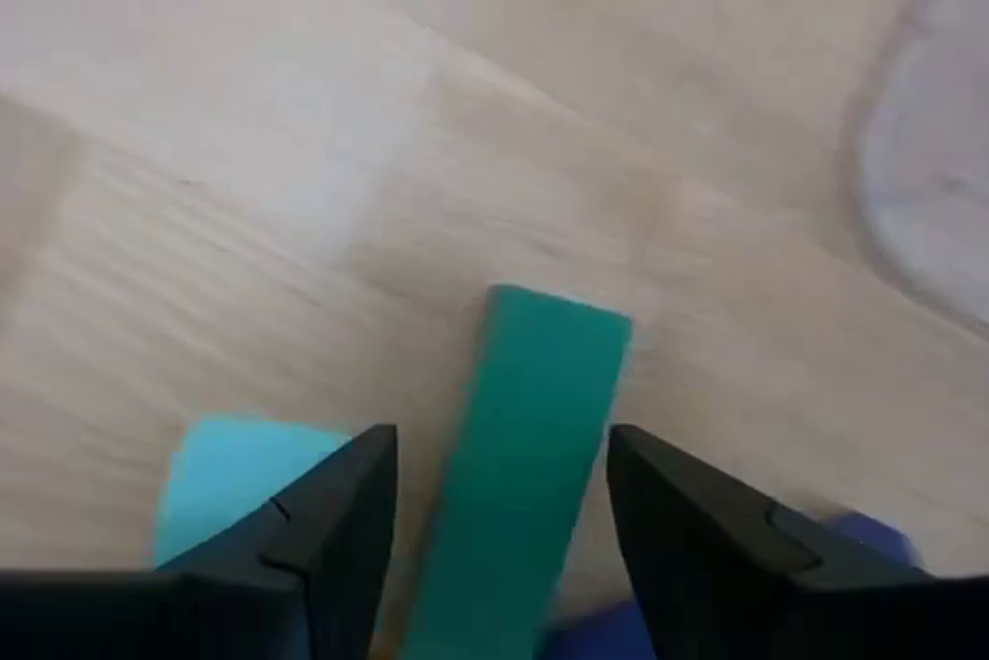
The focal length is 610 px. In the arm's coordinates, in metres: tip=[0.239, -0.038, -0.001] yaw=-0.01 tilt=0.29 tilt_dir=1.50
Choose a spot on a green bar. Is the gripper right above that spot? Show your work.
Green bar: at (527, 452)
Where the gripper would land: (505, 440)
Error right in the picture ≈ 0.004 m
Error up in the picture ≈ -0.002 m
Picture right, in the arm's axes = (cos(yaw), sin(yaw)) = (cos(-0.01), sin(-0.01)) = (1.000, -0.010)
Picture up, in the arm's axes = (-sin(yaw), cos(yaw)) = (0.010, 1.000)
Move = error right * picture right + error up * picture up = 0.004 * (1.000, -0.010) + (-0.002) * (0.010, 1.000) = (0.004, -0.002) m
Goal = tip + move = (0.239, -0.038) + (0.004, -0.002) = (0.243, -0.040) m
Distance to move = sqrt(0.004^2 + (-0.002)^2) = 0.004 m
Lined up (within 0.02 m)? 0.004 < 0.02, so yes
